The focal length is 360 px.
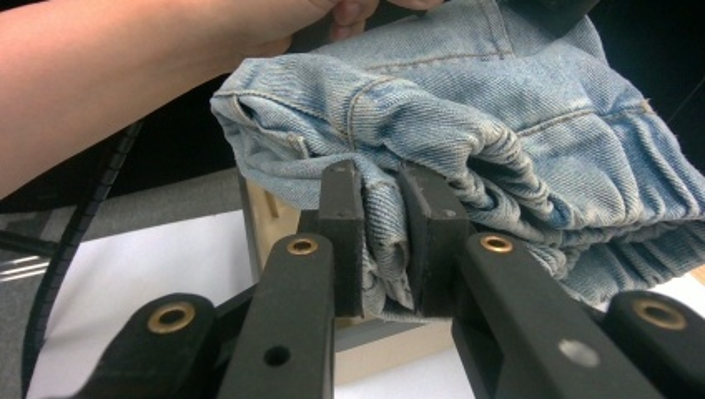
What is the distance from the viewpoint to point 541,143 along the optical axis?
0.385 ft

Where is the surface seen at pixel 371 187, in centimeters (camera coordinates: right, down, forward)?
(0.5, -0.3, 9.8)

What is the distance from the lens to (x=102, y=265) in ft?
1.00

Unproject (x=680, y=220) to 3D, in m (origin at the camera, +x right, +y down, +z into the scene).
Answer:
(0.105, 0.007, 0.115)

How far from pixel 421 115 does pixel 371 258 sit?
0.04m

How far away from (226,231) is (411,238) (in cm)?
27.3

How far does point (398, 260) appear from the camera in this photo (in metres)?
0.09

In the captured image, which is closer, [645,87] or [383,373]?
[383,373]

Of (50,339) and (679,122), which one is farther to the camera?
(679,122)

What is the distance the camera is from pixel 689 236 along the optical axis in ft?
0.41

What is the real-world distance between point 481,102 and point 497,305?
0.08m

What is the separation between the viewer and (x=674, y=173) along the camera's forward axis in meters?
0.11

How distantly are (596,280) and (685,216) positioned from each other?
0.117 feet

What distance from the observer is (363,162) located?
10.6cm

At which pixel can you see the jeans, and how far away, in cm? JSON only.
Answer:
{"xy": [499, 125], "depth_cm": 9.8}

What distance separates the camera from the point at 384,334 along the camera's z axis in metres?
0.18

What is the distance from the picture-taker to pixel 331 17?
0.19m

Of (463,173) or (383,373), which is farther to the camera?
(383,373)
